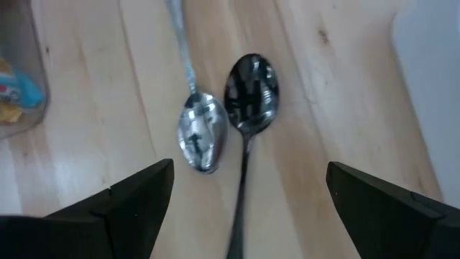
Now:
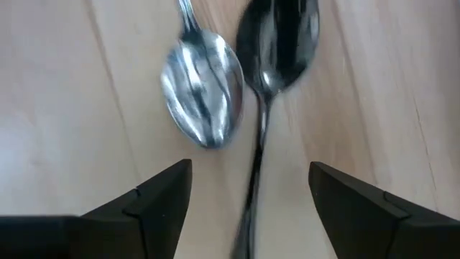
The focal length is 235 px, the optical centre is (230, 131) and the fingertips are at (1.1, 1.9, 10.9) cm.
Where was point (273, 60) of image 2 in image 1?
[247, 112]
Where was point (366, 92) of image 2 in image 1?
[326, 130]
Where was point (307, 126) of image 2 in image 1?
[280, 157]
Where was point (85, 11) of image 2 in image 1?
[133, 83]
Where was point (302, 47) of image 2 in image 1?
[267, 101]
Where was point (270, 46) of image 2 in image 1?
[244, 103]
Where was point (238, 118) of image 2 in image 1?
[222, 152]
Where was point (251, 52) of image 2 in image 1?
[235, 105]
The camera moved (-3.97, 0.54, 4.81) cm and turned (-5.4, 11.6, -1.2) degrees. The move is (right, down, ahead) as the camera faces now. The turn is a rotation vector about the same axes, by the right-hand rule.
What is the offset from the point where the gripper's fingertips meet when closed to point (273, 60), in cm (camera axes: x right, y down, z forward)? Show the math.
In image 1: (247, 112)
Lens distortion: small
Without the rotation = (247, 112) rotated by (5.4, -11.6, 1.2) degrees = (200, 89)
Disparity in x = 200 - 273 = -73 px
Pixels from centre = 200 - 230 = -30 px
Depth = (focal length · move right - pixels from centre · move ahead) / disparity = (235 · (-3.97) - (-30) · 4.81) / (-73) = (-932.95 - (-144.3)) / (-73) = -788.65 / (-73) = 10.8 cm
Right of the camera = (x - centre x) · depth / focal length = (273 - 230) · 10.8 / 235 = 2.0 cm
Down from the camera = (y - centre y) · depth / focal length = (60 - 131) · 10.8 / 235 = -3.3 cm
From the fingertips = (right, down, depth) - fingertips = (2.0, -3.3, 10.8) - (1.1, 1.9, 10.9) = (0.9, -5.2, -0.1) cm
Between the fingers? no
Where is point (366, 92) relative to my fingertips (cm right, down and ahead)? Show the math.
In image 1: (326, 130)
Lens distortion: small
Without the rotation = (326, 130) rotated by (5.4, -11.6, 1.2) degrees = (275, 110)
Disparity in x = 275 - 366 = -91 px
Pixels from centre = 275 - 230 = 45 px
Depth = (focal length · move right - pixels from centre · move ahead) / disparity = (235 · (-3.97) - 45 · 4.81) / (-91) = (-932.95 - 216.45) / (-91) = -1149.4 / (-91) = 12.6 cm
Right of the camera = (x - centre x) · depth / focal length = (366 - 230) · 12.6 / 235 = 7.3 cm
Down from the camera = (y - centre y) · depth / focal length = (92 - 131) · 12.6 / 235 = -2.1 cm
From the fingertips = (right, down, depth) - fingertips = (7.3, -2.1, 12.6) - (1.1, 1.9, 10.9) = (6.2, -4.0, 1.7) cm
Between the fingers? no
